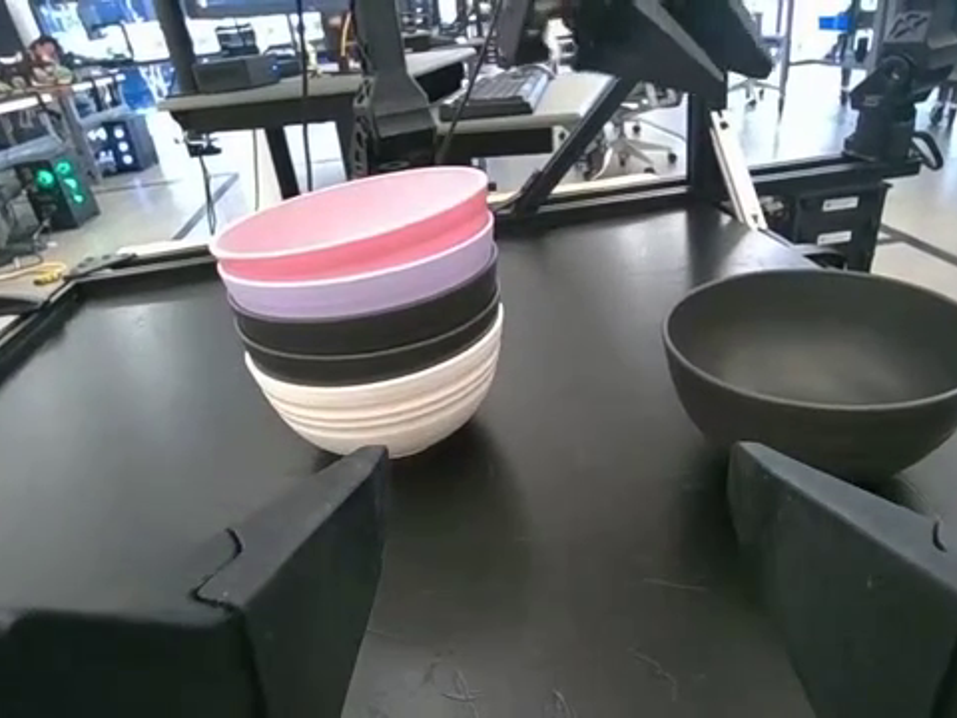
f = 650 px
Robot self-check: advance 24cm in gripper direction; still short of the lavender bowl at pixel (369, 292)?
no
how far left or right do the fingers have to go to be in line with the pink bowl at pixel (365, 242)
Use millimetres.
left: 71mm
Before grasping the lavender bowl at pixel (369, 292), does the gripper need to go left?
yes
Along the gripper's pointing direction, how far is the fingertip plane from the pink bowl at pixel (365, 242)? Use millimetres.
about 184mm
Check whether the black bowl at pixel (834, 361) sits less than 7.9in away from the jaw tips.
no
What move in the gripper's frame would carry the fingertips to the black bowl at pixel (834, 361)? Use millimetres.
right: 178mm, down: 69mm, forward: 253mm
